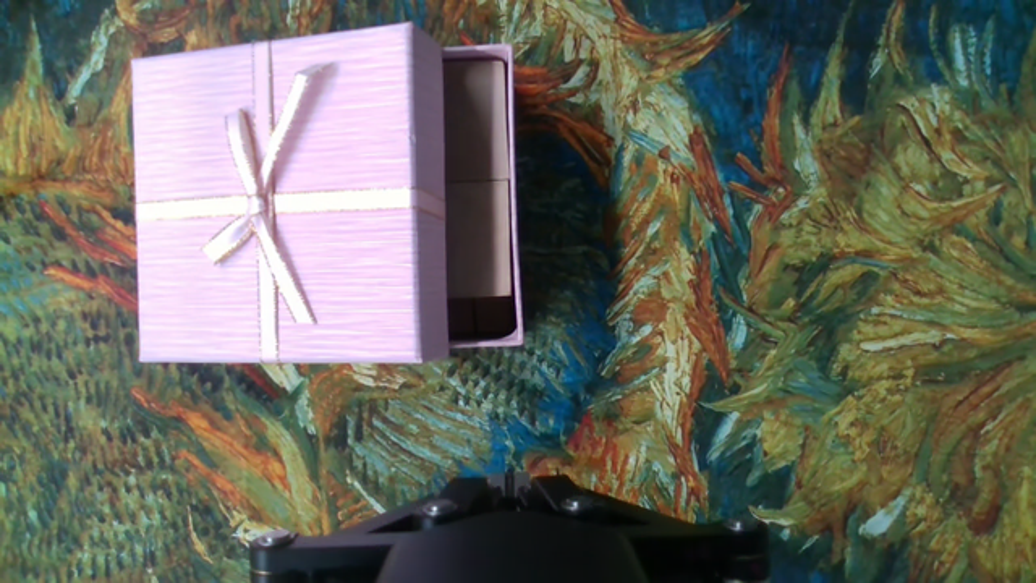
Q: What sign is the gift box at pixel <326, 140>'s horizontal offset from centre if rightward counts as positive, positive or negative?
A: negative
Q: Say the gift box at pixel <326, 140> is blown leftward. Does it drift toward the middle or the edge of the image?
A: the edge
